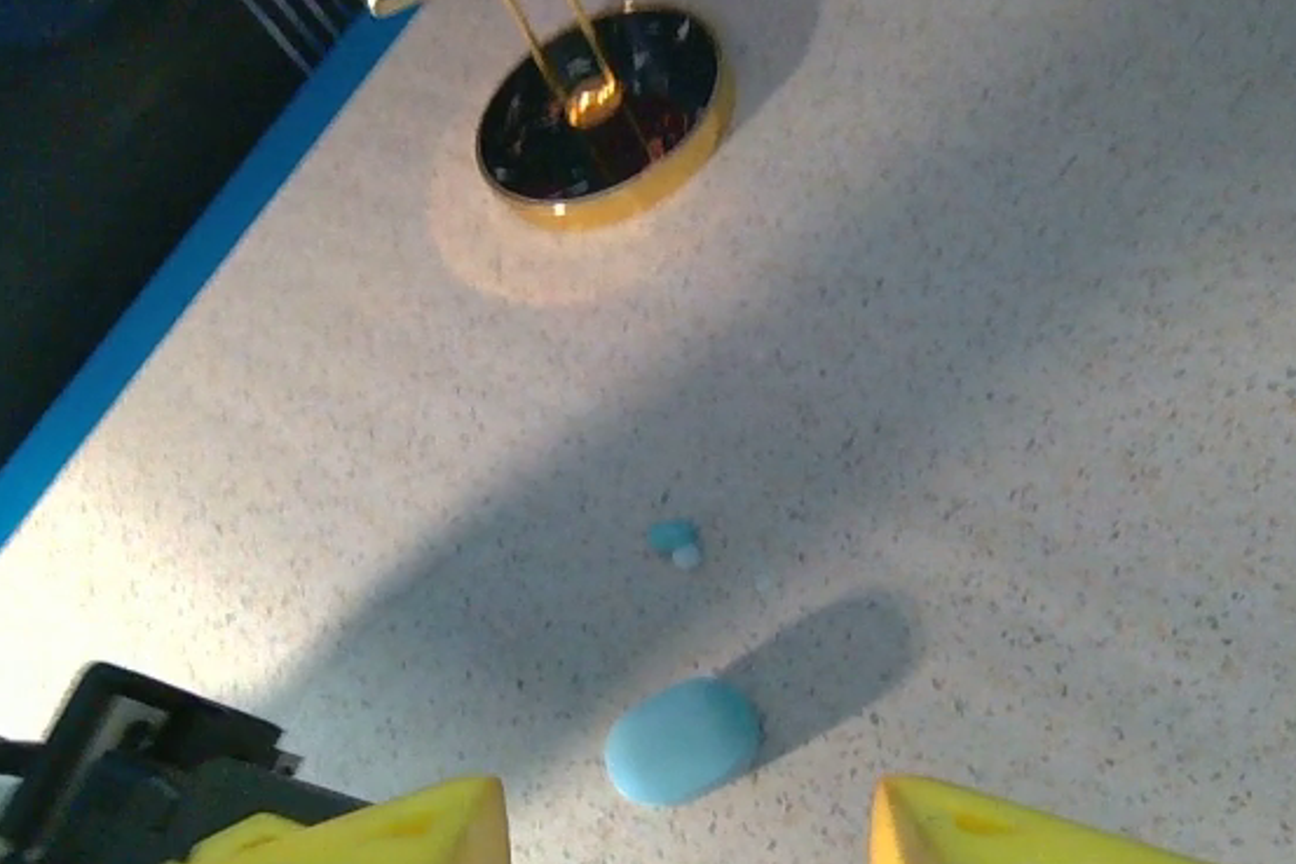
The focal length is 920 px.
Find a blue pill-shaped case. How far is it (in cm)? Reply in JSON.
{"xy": [683, 741], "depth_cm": 34.3}
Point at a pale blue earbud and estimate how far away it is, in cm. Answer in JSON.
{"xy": [671, 539], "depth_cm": 39.7}
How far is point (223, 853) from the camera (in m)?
0.16
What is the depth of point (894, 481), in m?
0.39
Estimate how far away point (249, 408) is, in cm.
54.8
